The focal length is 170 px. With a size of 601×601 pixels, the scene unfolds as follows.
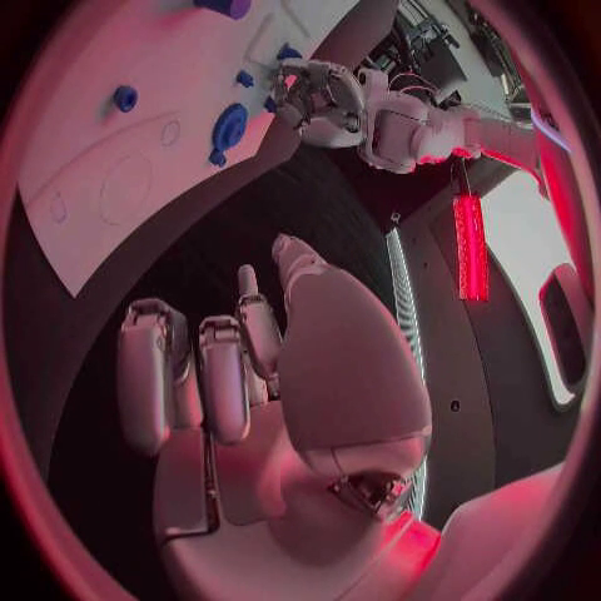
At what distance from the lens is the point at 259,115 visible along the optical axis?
231 millimetres

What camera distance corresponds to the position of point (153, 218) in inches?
6.99

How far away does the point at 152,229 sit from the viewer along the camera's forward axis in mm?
187

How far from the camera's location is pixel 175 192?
183 mm

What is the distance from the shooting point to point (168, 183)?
0.157m

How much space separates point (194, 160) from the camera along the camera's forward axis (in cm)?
17.6
